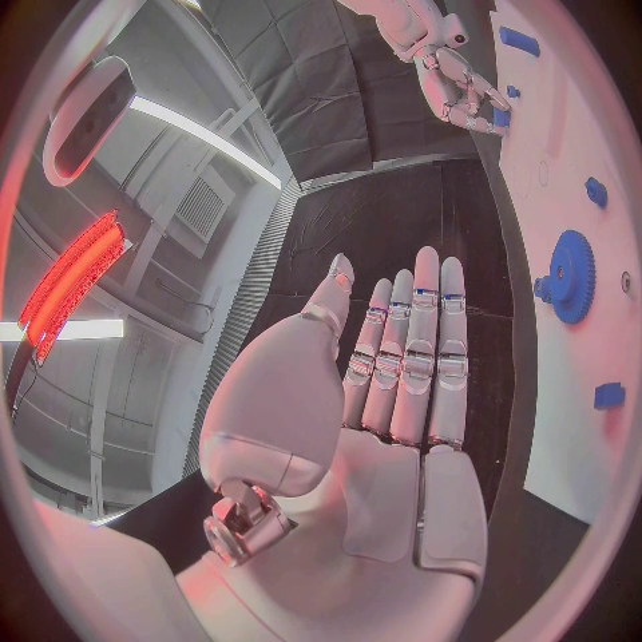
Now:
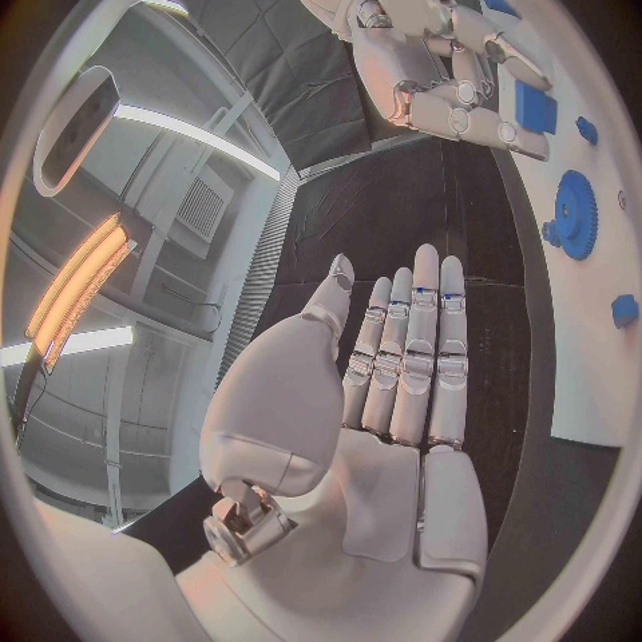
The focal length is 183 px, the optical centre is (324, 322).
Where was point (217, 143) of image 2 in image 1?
[222, 146]
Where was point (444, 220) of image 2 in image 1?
[440, 245]
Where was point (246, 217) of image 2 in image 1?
[245, 221]
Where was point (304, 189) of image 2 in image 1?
[304, 200]
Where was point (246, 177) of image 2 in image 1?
[248, 181]
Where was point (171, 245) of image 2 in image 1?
[169, 241]
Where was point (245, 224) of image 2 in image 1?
[243, 228]
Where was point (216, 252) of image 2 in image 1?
[212, 253]
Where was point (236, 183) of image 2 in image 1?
[237, 187]
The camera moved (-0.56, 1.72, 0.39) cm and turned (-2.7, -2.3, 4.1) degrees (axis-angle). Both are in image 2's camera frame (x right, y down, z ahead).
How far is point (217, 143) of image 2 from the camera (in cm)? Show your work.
In image 1: (222, 146)
Lens distortion: too large to triangulate
Estimated depth ≈ 109.3 cm
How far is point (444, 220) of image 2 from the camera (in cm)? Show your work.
In image 1: (440, 245)
Lens distortion: too large to triangulate
Estimated depth ≈ 61.9 cm
